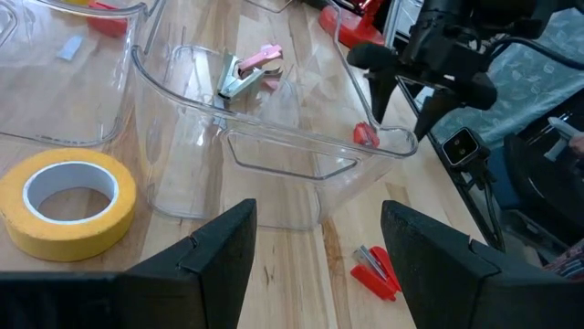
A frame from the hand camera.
Measured at the fingertips, my distance to the yellow tape at [67, 198] is 6.8 in.
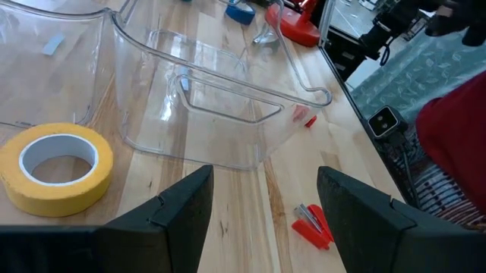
Measured at the fingertips, my distance to the yellow tape at [55, 164] is 6.8 in.
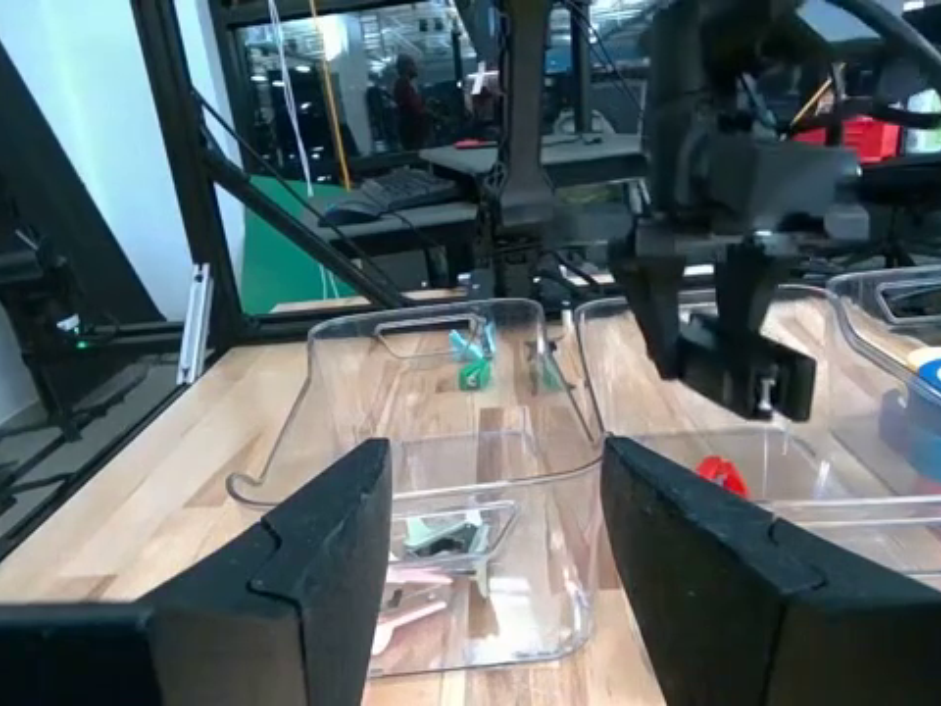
Measured at the fingertips, my distance to the black stapler at [747, 363] is 11.4 in.
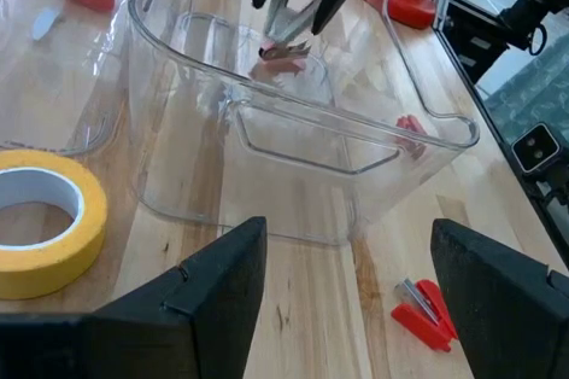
Measured at the fingertips, my distance to the yellow tape roll at [17, 215] is 6.8 in.
